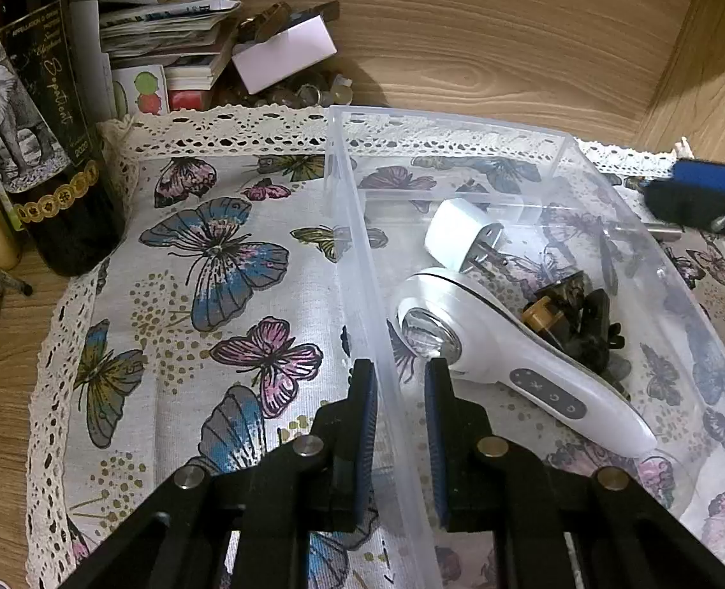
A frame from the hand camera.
> is the butterfly cloth at x=226, y=256 closer than 90 mm to the camera
(Y/N)
N
> is the surface at x=349, y=67 closer than 550 mm to the camera
(Y/N)
Y
> is the white charger plug at x=461, y=234 closer than 87 mm to the camera
(Y/N)
N
